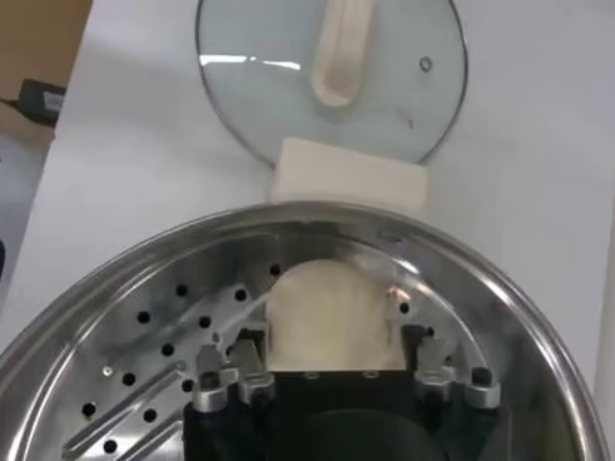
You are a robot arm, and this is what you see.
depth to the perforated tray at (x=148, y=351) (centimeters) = 24.7
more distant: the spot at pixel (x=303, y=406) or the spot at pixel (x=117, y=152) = spot at pixel (x=117, y=152)
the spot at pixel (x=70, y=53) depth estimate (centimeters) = 104.5
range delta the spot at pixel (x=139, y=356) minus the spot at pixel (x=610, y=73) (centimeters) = -24.3
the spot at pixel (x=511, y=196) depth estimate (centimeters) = 44.1
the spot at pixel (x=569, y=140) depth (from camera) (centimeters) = 46.1
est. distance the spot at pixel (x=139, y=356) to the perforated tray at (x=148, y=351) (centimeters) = 0.8
